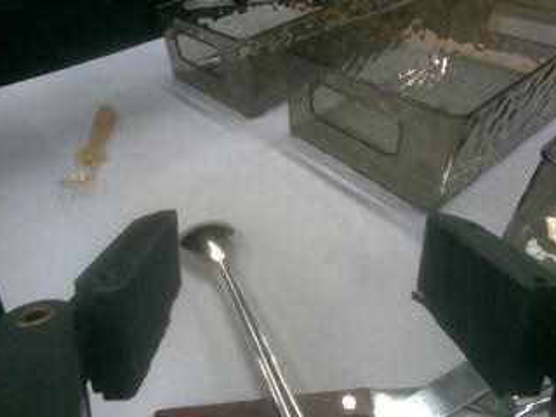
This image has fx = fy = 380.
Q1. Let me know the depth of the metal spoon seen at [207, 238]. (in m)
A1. about 0.253 meters

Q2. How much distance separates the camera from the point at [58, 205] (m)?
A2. about 0.288 meters

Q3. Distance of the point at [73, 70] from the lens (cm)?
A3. about 47.1 centimeters

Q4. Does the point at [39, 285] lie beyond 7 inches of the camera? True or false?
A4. true

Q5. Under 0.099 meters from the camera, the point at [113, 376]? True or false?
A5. true

